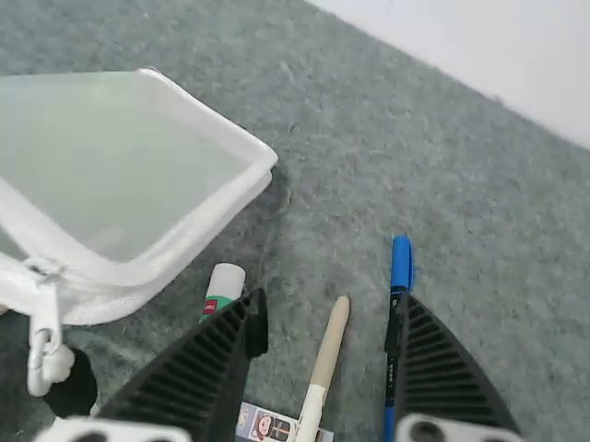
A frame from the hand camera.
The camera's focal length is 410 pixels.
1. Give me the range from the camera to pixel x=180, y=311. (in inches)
9.9 in
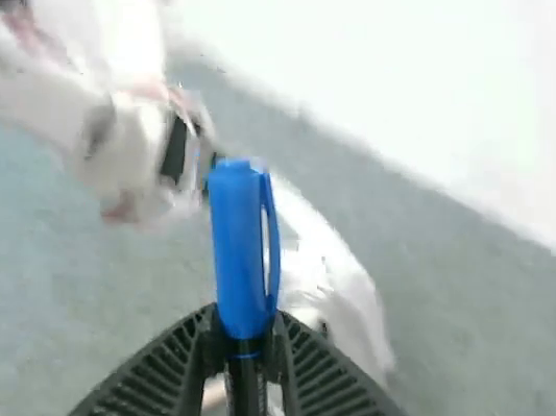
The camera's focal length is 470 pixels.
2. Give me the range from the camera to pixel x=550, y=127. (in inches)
19.1 in
